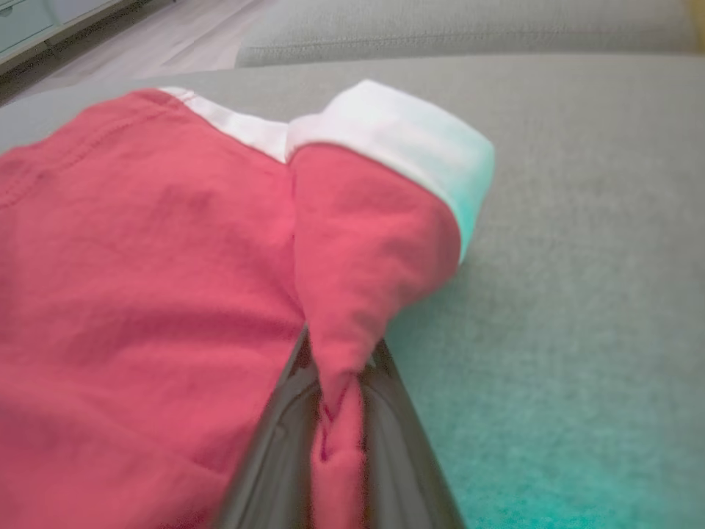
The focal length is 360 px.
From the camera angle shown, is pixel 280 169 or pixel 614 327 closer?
pixel 614 327

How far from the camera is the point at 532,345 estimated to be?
3.79 inches

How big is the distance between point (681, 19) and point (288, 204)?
0.497 metres

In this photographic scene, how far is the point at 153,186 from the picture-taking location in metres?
0.117

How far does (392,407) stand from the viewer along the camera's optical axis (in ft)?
0.224

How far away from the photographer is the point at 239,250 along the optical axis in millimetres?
109

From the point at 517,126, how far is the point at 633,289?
0.306 ft

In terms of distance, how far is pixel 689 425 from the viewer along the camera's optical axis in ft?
0.257

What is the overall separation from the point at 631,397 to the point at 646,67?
0.626 ft

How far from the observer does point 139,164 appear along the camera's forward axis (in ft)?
0.415

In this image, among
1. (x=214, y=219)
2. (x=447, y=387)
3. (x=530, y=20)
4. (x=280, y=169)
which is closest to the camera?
(x=447, y=387)

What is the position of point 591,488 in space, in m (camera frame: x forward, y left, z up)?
(0.074, -0.051, -0.047)

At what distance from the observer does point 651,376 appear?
0.284 feet

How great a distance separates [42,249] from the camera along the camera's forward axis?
10.7cm

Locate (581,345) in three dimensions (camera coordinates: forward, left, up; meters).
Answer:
(0.094, -0.059, -0.021)

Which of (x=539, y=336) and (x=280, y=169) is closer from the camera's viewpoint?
(x=539, y=336)

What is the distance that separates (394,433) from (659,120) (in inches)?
6.88
